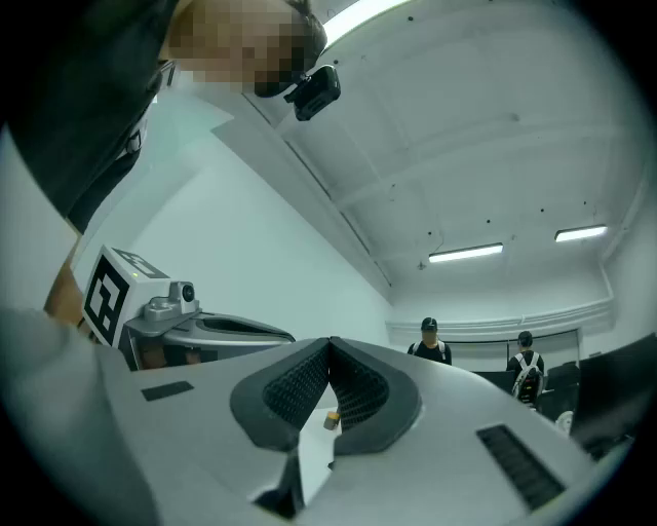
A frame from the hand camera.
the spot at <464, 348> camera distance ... 232 centimetres
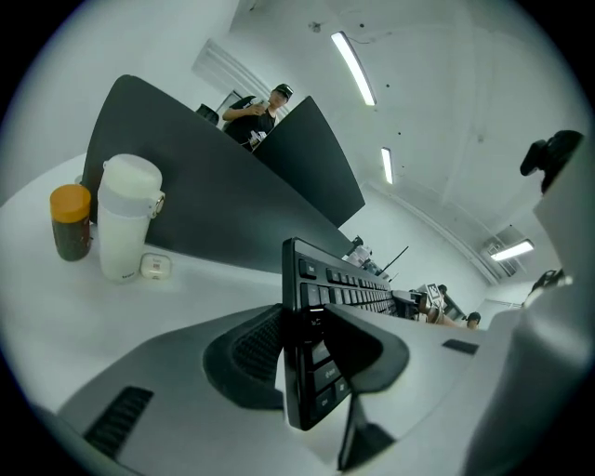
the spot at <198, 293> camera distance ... 23 centimetres
